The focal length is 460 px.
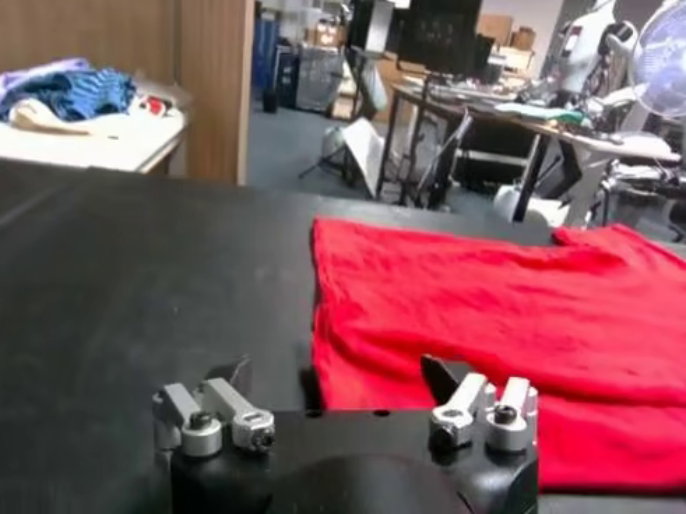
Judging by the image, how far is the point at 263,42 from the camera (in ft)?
22.379

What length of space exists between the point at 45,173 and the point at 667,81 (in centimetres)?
175.2

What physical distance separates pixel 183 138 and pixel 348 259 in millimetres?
786

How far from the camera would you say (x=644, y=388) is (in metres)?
0.318

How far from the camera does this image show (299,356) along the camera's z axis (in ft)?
1.013

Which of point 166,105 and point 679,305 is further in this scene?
point 166,105

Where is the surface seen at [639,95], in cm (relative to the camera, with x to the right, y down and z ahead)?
(96.5, -52.5, 155.1)

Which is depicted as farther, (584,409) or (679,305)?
(679,305)

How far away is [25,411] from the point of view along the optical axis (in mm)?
226

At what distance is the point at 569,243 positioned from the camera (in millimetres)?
591

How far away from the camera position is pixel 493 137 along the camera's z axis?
12.866 feet

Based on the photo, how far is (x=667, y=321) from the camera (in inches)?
17.57

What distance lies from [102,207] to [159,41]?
94.1 centimetres

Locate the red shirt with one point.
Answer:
(545,321)

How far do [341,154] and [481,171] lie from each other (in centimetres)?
119.2

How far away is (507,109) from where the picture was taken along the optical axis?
76.75 inches

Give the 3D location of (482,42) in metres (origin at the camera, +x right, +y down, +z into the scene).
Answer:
(1.104, -1.697, 3.722)

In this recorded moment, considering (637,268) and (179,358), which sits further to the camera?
(637,268)
